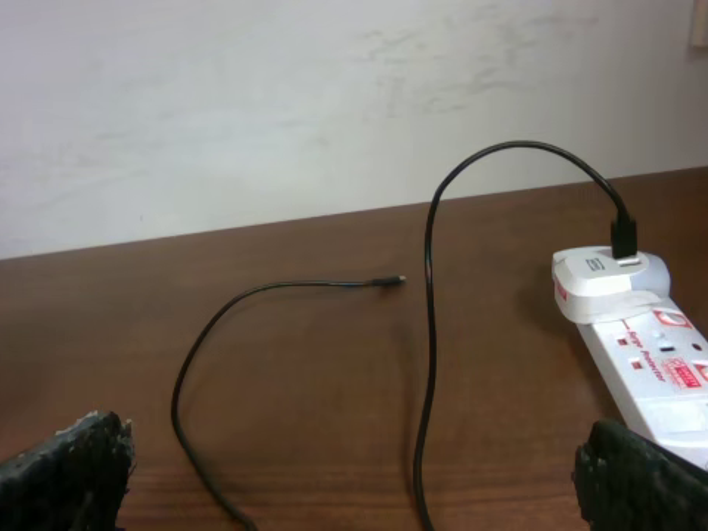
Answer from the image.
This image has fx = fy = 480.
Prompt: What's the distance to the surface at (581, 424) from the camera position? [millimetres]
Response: 292 mm

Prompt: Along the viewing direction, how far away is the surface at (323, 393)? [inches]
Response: 14 in

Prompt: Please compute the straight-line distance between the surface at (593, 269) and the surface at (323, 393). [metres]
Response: 0.21 m

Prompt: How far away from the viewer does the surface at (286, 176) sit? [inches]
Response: 24 in

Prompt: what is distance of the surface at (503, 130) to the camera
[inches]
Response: 22 in

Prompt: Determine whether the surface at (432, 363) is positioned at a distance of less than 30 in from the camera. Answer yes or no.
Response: yes

